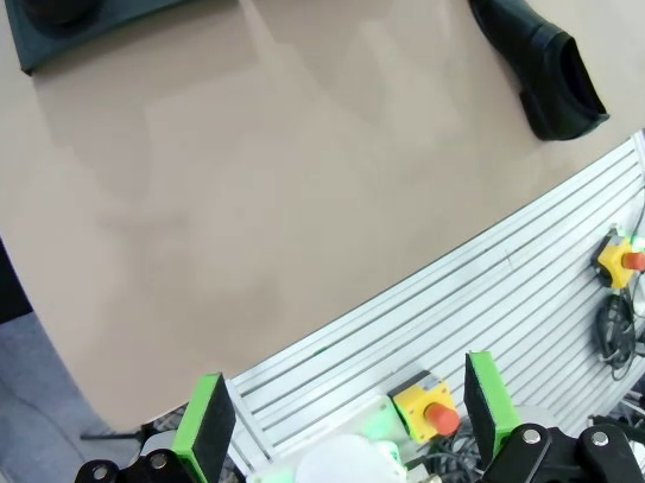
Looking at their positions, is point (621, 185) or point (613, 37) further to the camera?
point (621, 185)

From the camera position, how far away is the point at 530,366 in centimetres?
69.8

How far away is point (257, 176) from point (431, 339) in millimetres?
385

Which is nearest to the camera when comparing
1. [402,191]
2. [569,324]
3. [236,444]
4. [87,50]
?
[87,50]

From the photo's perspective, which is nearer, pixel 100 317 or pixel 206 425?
pixel 206 425

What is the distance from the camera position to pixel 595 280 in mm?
745

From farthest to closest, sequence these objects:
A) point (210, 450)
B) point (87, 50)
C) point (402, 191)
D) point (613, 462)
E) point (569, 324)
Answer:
point (569, 324), point (402, 191), point (87, 50), point (210, 450), point (613, 462)

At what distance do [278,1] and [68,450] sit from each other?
149.2cm

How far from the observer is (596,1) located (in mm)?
558

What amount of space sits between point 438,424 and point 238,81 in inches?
19.27

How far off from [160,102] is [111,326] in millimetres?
218

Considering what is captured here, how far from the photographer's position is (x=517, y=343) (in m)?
0.685

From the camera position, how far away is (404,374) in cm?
62.0

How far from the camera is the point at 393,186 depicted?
0.452m

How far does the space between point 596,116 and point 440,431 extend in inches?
17.94

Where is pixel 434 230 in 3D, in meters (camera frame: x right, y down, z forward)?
(0.124, -0.012, 0.469)

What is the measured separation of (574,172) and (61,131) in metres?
0.637

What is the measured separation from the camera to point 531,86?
18.21 inches

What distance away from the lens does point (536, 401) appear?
709 mm

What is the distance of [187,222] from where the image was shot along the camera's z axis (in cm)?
39.0

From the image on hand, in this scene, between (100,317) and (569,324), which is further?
(569,324)

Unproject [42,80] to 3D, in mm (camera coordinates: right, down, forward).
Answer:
(-276, -159, 338)

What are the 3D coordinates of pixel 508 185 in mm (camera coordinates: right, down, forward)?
(232, -71, 499)
